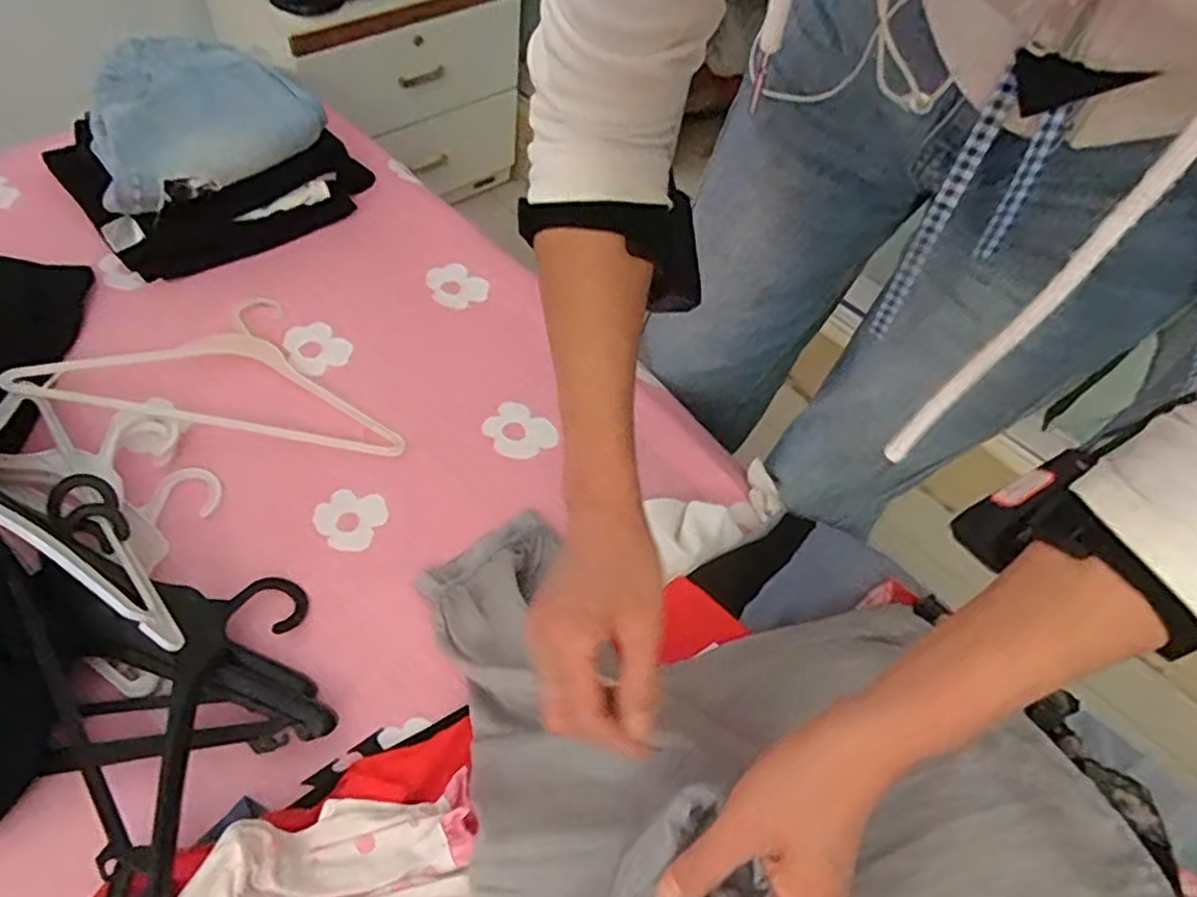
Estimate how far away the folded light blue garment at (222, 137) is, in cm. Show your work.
Opposite edges: (88, 122), (326, 122)
True size ≈ 27.7 cm
Size in the image = 326 − 88 = 238 px
Focal length ≈ 700 px
Distance from the camera = focal length × true size / size in the image = 700 × 27.7 / 238 = 81.5 cm
